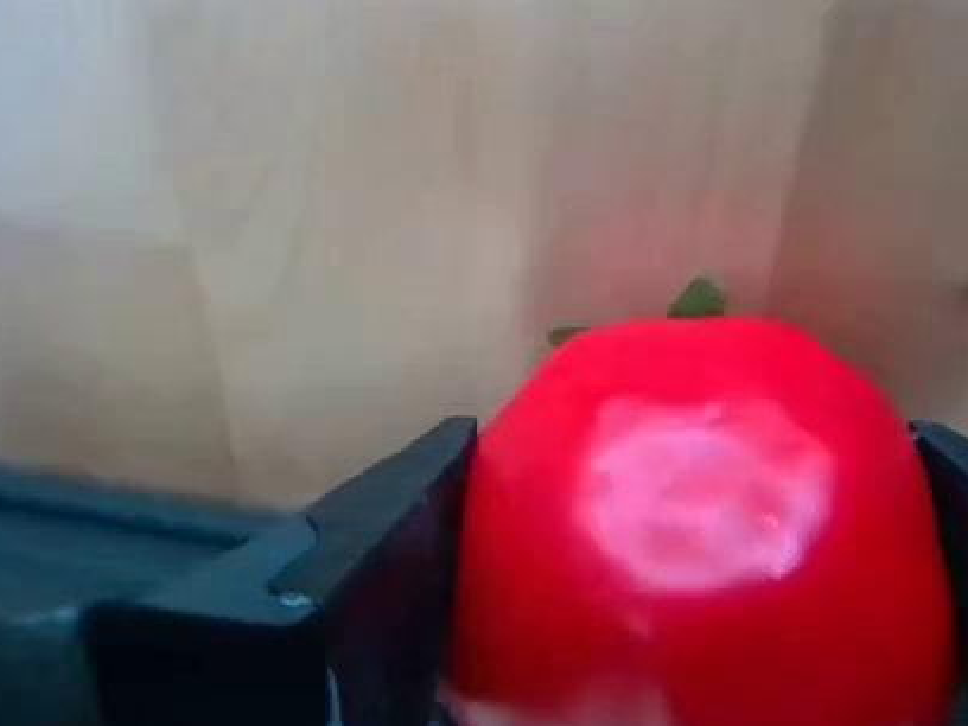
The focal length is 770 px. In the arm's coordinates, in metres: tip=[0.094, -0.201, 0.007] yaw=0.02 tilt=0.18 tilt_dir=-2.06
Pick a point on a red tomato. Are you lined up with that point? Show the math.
Red tomato: at (698, 527)
Going straight down, the gripper lands at: (668, 455)
Gap right in the image ≈ 0.003 m
Gap up in the image ≈ 0.013 m (as if seen from straight overhead; perspective puts the point's pixel below the landing spot)
Image right, in the arm's axes = (cos(yaw), sin(yaw)) = (cos(0.02), sin(0.02)) = (1.000, 0.020)
Image up, in the arm's axes = (-sin(yaw), cos(yaw)) = (-0.020, 1.000)
Move = gap right × image right + gap up × image up = 0.003 × (1.000, 0.020) + 0.013 × (-0.020, 1.000) = (0.003, 0.013) m
New position = tip + move = (0.094, -0.201) + (0.003, 0.013) = (0.097, -0.188) m
Distance to move = √(0.003² + 0.013²) = 0.013 m
Lined up (within 0.02 m)? 0.013 < 0.02, so yes
